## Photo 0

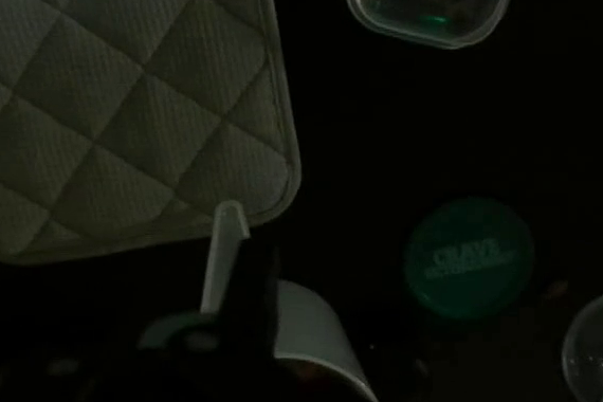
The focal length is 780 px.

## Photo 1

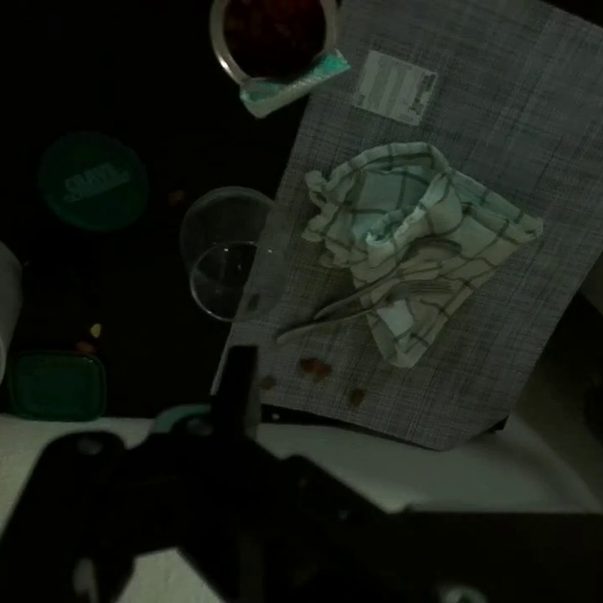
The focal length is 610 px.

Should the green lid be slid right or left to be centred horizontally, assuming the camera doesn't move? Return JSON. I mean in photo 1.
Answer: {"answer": "right"}
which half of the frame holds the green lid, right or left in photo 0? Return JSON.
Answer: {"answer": "right"}
